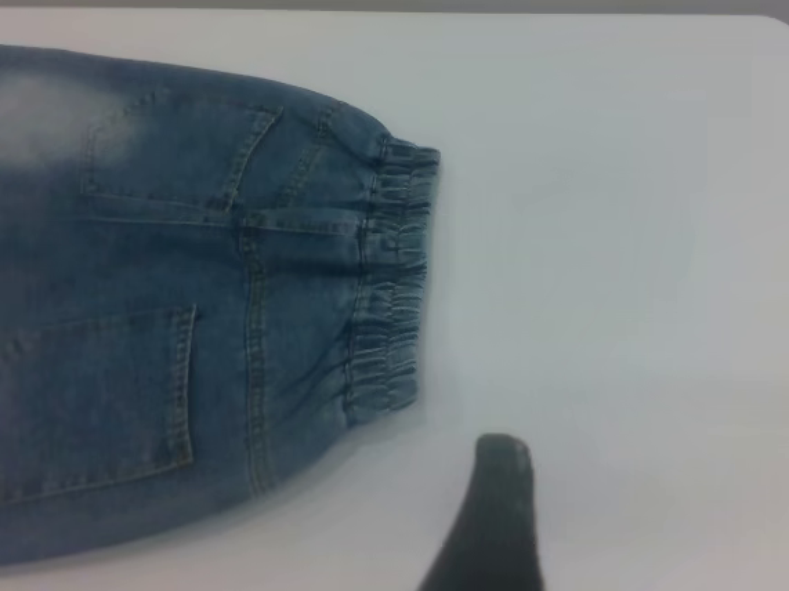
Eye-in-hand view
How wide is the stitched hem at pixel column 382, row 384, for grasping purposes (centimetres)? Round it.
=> 4 cm
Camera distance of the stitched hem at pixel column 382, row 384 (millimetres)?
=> 493 mm
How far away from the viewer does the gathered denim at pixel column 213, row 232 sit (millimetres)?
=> 550 mm
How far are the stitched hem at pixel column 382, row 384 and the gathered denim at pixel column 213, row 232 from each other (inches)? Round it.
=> 6 in
